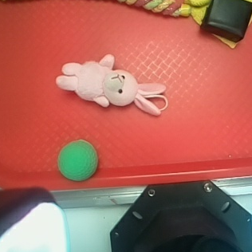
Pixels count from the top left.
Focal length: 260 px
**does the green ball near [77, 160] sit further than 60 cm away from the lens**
No

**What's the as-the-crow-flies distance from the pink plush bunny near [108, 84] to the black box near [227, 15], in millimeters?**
That's roughly 144 mm.

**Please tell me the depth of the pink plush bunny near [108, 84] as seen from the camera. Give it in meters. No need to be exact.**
0.27 m, roughly.

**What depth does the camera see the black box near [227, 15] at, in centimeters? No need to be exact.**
Roughly 26 cm.

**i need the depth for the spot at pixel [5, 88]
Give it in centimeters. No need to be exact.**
31 cm.

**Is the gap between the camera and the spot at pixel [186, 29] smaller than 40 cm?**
Yes

